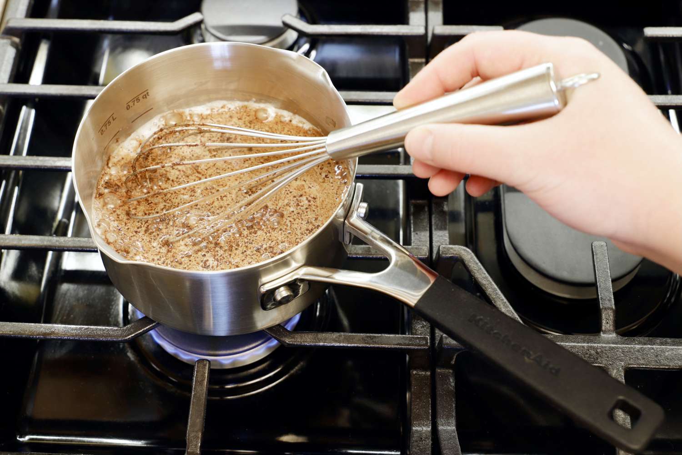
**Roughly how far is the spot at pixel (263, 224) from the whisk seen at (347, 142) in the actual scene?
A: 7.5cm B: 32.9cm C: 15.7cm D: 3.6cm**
A

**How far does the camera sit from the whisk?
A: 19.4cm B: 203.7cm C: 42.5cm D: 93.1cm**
C

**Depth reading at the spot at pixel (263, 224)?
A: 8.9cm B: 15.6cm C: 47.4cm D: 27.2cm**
C

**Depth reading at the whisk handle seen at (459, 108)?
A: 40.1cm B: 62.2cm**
A

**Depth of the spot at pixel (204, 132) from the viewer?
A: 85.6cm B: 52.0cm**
B

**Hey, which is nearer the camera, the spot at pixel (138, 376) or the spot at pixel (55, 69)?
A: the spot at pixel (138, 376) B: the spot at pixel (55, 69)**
A

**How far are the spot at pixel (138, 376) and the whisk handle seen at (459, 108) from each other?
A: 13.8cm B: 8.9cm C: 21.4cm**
C

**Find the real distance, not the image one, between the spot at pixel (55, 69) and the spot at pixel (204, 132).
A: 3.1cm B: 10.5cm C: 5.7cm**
B

